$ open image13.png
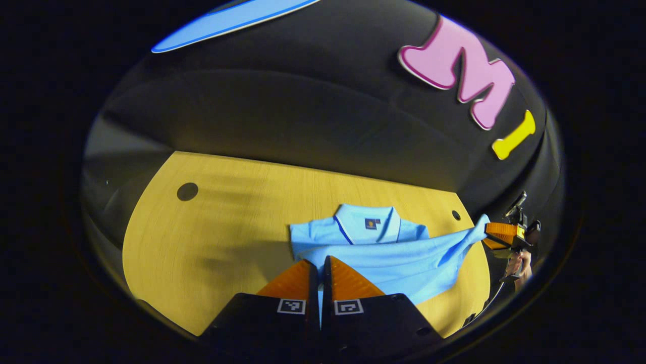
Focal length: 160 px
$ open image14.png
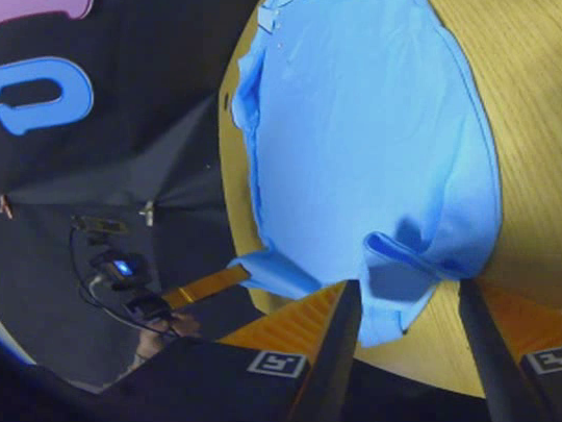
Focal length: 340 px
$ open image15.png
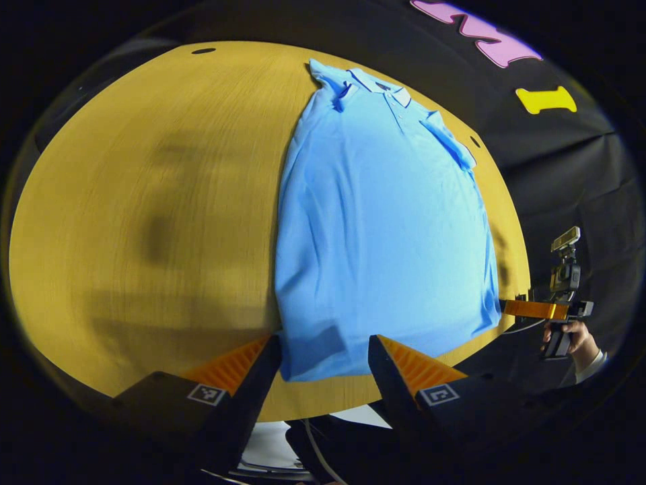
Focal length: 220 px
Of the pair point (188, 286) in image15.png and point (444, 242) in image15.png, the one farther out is point (444, 242) in image15.png.
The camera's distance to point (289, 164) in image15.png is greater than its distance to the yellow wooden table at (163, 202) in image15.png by 5.1 centimeters.
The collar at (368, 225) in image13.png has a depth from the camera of 34.1 centimeters.
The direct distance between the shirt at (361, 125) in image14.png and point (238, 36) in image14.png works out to 65.8 centimeters.
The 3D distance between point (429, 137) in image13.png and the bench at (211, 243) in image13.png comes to 47.5 centimeters.
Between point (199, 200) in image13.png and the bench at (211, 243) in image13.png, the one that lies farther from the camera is point (199, 200) in image13.png.
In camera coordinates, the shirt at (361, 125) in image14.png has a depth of 23.2 centimeters.
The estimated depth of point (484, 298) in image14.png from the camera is 11.0 centimeters.
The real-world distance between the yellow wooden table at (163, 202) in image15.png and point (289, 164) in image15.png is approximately 11.5 centimeters.
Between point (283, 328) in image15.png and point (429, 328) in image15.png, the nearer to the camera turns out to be point (283, 328) in image15.png.
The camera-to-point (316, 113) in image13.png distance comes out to 22.6 centimeters.
